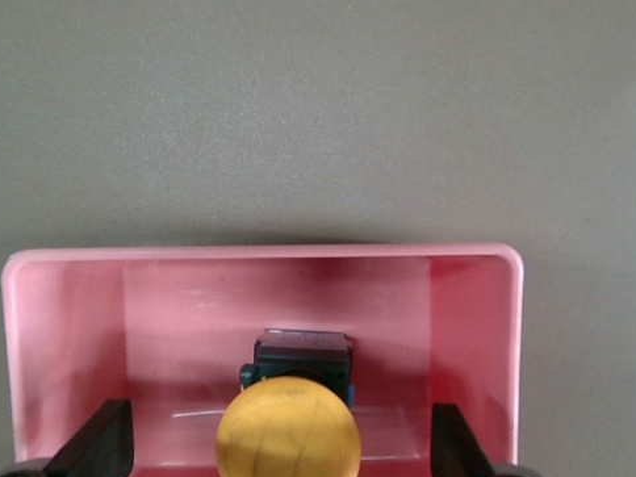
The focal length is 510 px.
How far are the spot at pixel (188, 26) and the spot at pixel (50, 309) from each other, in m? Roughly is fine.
Roughly 0.12 meters in a straight line.
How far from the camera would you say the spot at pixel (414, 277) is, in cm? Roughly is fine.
21 centimeters, roughly.
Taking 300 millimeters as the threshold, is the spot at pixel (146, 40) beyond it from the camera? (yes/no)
No
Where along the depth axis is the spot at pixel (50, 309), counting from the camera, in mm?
About 156 millimeters.
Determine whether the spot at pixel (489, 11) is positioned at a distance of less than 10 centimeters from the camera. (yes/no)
No
